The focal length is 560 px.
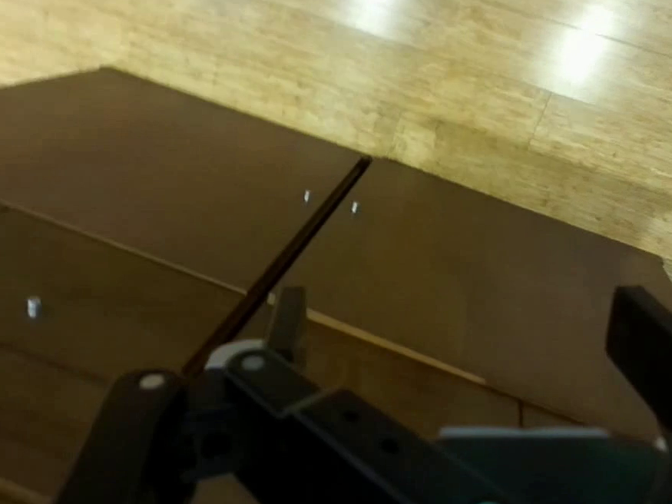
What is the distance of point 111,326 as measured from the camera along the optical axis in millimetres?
619

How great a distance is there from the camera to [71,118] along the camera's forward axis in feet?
3.450

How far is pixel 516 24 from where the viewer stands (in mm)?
1149

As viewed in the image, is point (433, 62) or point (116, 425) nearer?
point (116, 425)

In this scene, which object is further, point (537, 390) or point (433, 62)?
point (433, 62)

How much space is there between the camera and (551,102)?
1200 millimetres

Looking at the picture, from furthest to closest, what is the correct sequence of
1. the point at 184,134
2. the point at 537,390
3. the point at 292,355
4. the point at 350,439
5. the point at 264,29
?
1. the point at 264,29
2. the point at 184,134
3. the point at 537,390
4. the point at 292,355
5. the point at 350,439

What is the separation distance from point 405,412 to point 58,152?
0.693 meters

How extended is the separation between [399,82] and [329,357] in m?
0.775

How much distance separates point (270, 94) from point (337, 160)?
23.7cm

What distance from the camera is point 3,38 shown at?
1.377 m

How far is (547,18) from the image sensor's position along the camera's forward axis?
1132 millimetres

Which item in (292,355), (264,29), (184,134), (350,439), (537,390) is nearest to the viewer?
(350,439)

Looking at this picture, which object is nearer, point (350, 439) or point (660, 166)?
point (350, 439)

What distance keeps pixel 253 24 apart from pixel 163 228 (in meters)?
0.649

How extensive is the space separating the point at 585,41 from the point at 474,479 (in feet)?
4.125

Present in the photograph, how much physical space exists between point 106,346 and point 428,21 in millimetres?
938

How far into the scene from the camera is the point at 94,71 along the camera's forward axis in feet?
4.321

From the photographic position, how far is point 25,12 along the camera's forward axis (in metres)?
1.337

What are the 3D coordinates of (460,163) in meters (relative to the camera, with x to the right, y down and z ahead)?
(0.289, -0.206, 1.299)

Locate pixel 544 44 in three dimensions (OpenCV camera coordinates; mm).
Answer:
(434, -430, 1154)

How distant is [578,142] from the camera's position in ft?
4.009

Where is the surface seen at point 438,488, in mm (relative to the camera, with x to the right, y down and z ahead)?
(13, 31, 74)
